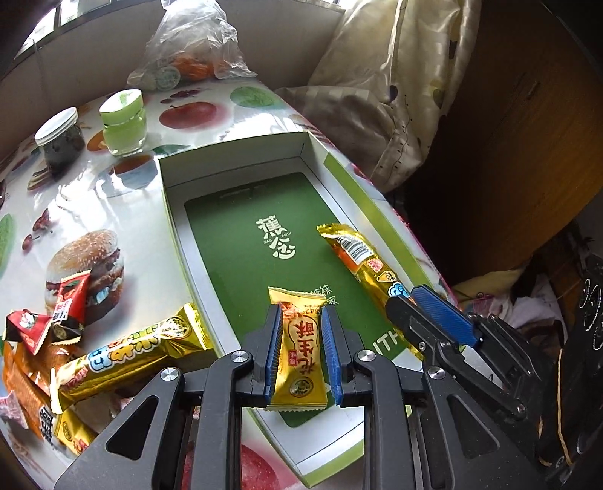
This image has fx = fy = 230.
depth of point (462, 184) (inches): 24.8
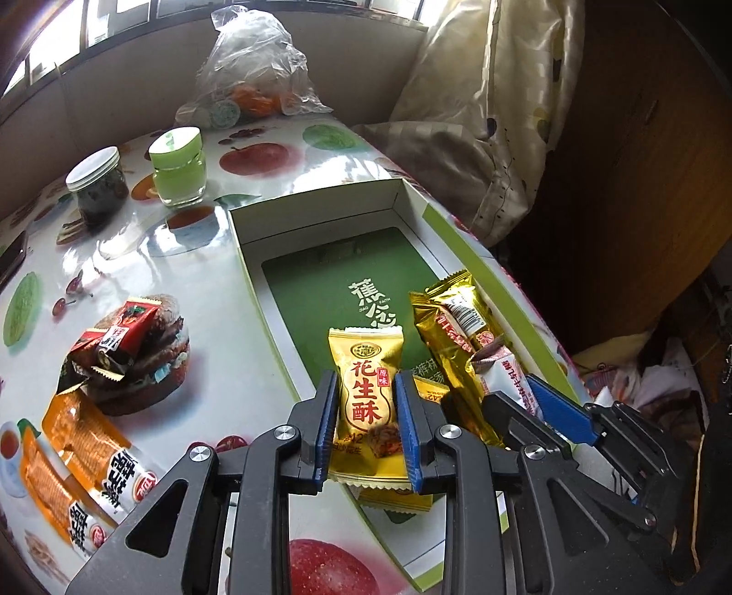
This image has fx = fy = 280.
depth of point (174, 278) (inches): 6.8
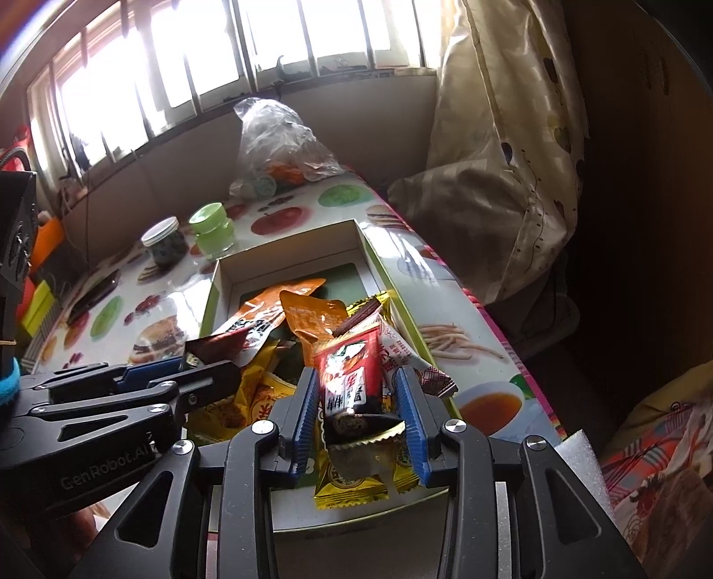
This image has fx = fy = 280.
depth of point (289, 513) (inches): 4.6
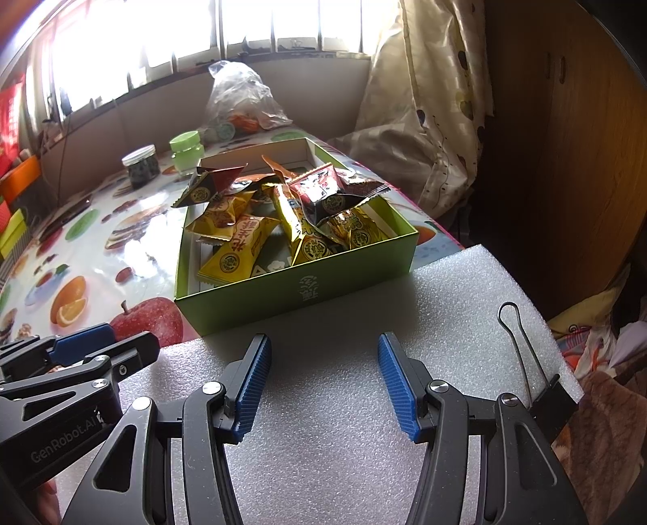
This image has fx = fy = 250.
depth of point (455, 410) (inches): 2.4
